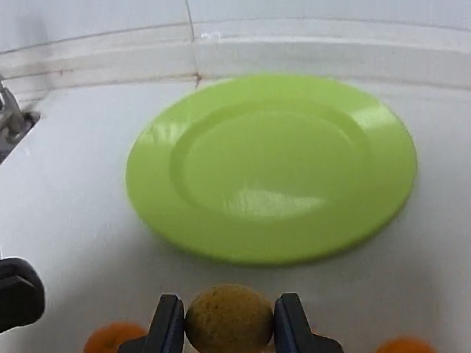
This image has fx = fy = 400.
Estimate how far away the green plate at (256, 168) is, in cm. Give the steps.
Actual size ≈ 21.5 cm
Edges: (126, 169), (415, 169)
Size in pixels = 415 − 126 = 289 px
Distance from the camera = focal length × actual size / size in pixels = 400 × 21.5 / 289 = 29.8 cm
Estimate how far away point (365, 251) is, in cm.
24.3
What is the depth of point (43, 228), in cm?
30.0
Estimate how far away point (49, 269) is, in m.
0.267
